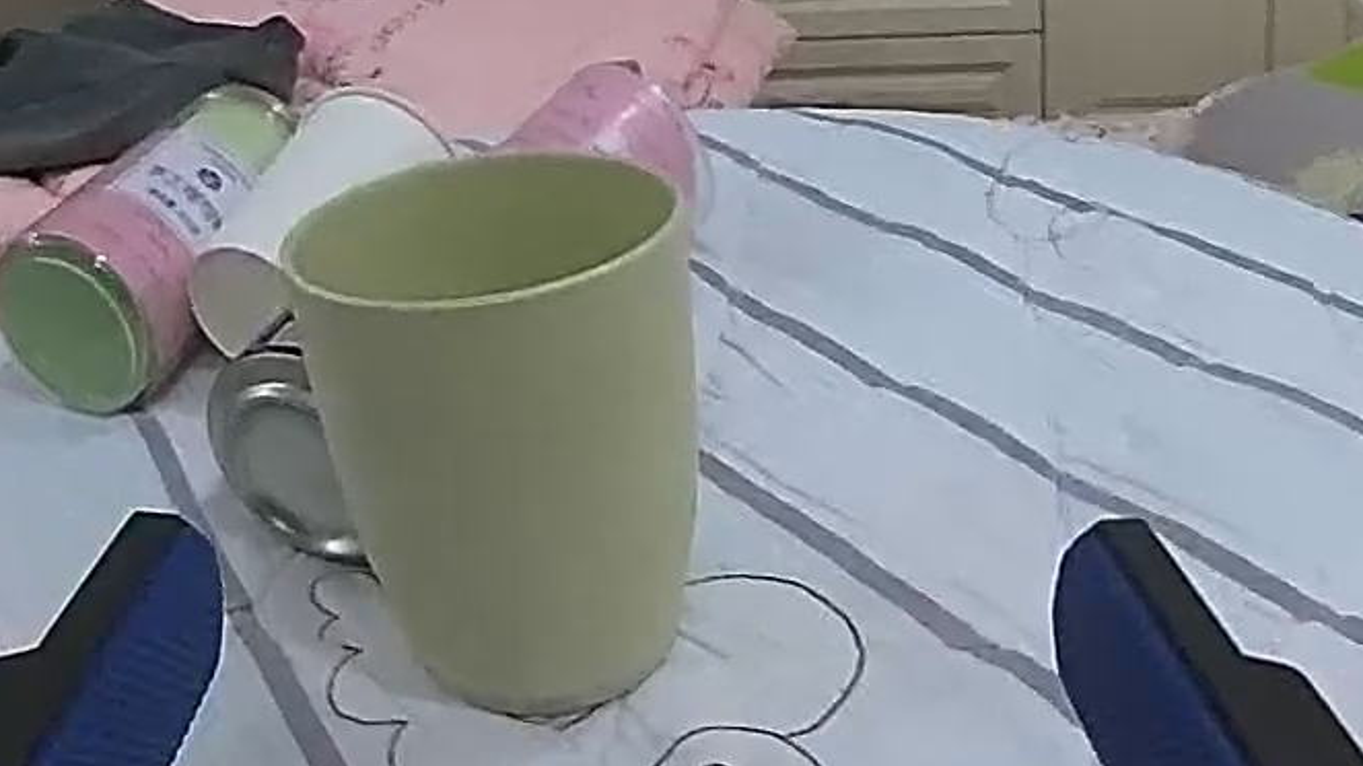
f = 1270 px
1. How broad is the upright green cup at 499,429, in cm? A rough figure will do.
7 cm.
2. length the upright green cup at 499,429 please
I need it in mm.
119 mm.
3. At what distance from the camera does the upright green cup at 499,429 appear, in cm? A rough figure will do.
22 cm.
